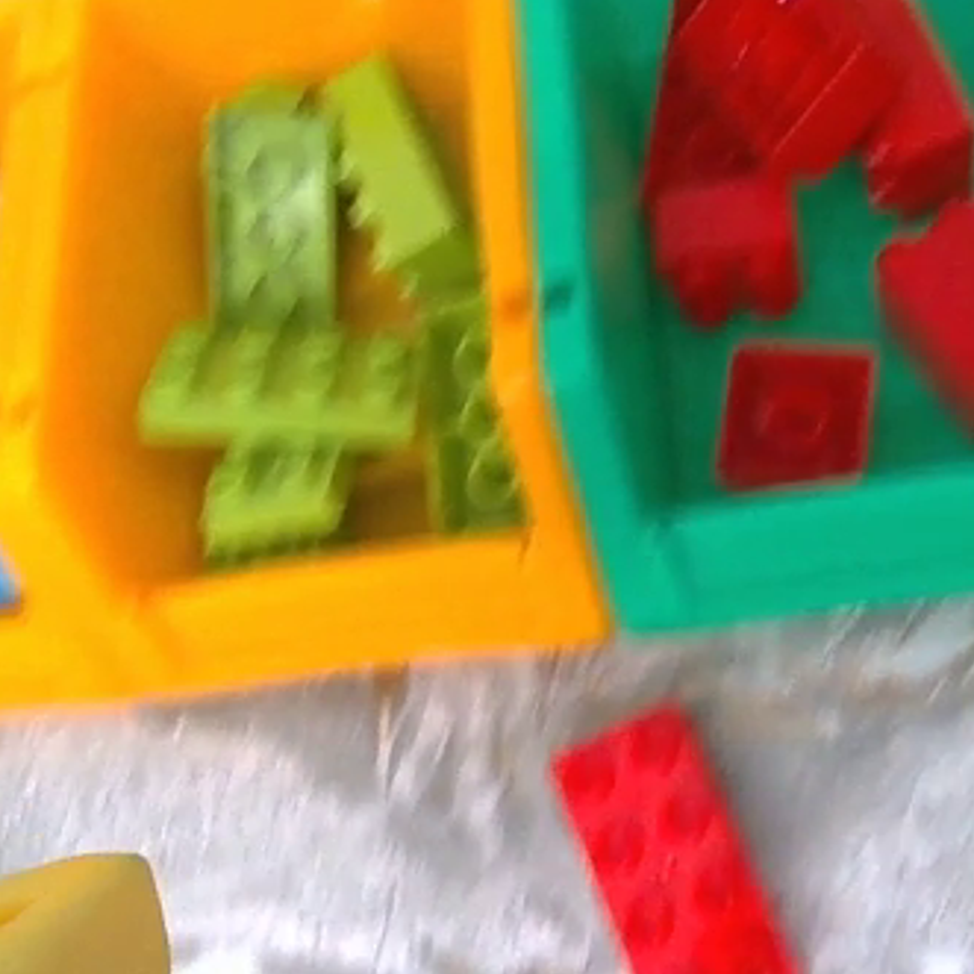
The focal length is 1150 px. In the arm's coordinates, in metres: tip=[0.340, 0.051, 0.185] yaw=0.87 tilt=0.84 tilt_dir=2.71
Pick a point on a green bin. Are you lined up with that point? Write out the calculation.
Green bin: pixel (910, 551)
Where the gripper would land, going straight down: (830, 894)
Gap right in the image ≈ 0.026 m
Gap up in the image ≈ 0.064 m
Image right, in the arm's axes = (cos(yaw), sin(yaw)) = (cos(0.87), sin(0.87)) = (0.645, 0.764)
Image up, in the arm's axes = (-sin(yaw), cos(yaw)) = (-0.764, 0.645)
Move = gap right × image right + gap up × image up = 0.026 × (0.645, 0.764) + 0.064 × (-0.764, 0.645) = (-0.032, 0.061) m
Target = tip + move = (0.340, 0.051) + (-0.032, 0.061) = (0.308, 0.112) m
Distance to move = √((-0.032)² + 0.061²) = 0.069 m
Lined up (within 0.02 m)? 0.069 ≥ 0.02, so no
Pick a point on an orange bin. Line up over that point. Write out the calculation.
Orange bin: pixel (351, 610)
Where the gripper would land, going straight down: (830, 894)
Gap right in the image ≈ -0.092 m
Gap up in the image ≈ 0.060 m
Image right, in the arm's axes = (cos(yaw), sin(yaw)) = (cos(0.87), sin(0.87)) = (0.645, 0.764)
Image up, in the arm's axes = (-sin(yaw), cos(yaw)) = (-0.764, 0.645)
Move = gap right × image right + gap up × image up = -0.092 × (0.645, 0.764) + 0.060 × (-0.764, 0.645) = (-0.105, -0.032) m
Target = tip + move = (0.340, 0.051) + (-0.105, -0.032) = (0.235, 0.019) m
Distance to move = √((-0.105)² + (-0.032)²) = 0.110 m
Already lined up (within 0.02 m)? 0.110 ≥ 0.02, so no
